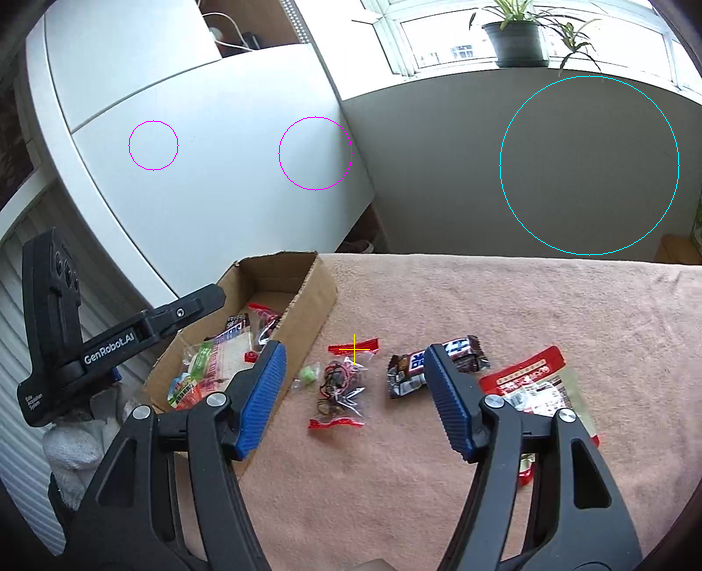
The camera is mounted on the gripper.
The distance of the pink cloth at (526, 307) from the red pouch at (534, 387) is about 8.4 centimeters.
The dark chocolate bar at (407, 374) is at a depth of 20.8 centimeters.
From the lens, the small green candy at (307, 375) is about 25.0 centimeters away.
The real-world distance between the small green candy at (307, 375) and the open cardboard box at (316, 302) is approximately 7.9 centimeters.
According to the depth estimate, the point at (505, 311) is 22.8 centimeters from the camera.
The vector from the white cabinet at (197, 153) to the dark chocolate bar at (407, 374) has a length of 42.7 centimeters.
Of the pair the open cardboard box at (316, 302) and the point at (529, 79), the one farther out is the point at (529, 79).
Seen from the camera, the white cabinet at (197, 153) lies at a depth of 34.8 centimeters.
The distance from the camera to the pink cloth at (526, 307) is 21.9 centimeters.
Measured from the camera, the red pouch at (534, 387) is 16.1 centimeters away.
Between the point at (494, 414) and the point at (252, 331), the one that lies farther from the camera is the point at (252, 331).
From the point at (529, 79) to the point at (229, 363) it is 75.5 centimeters.
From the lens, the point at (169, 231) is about 32.6 centimeters away.
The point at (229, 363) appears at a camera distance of 25.2 centimeters.
